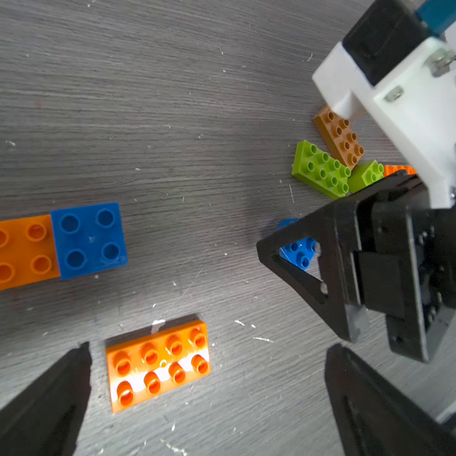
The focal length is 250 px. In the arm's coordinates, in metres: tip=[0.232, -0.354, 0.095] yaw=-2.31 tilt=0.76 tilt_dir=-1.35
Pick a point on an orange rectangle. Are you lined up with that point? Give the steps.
Orange rectangle: at (158, 365)
Going straight down, the gripper lands at: (142, 318)
Gap right in the picture ≈ 0.007 m
Gap up in the picture ≈ -0.024 m
Picture right, in the arm's axes = (cos(yaw), sin(yaw)) = (cos(-2.31), sin(-2.31)) = (-0.674, -0.739)
Picture up, in the arm's axes = (-sin(yaw), cos(yaw)) = (0.739, -0.674)
Move = gap right × picture right + gap up × picture up = 0.007 × (-0.674, -0.739) + (-0.024) × (0.739, -0.674) = (-0.022, 0.011) m
New position = tip + move = (0.232, -0.354) + (-0.022, 0.011) = (0.210, -0.343) m
Length of the move = √((-0.022)² + 0.011²) = 0.025 m
Lined up (within 0.02 m)? 0.025 ≥ 0.02, so no
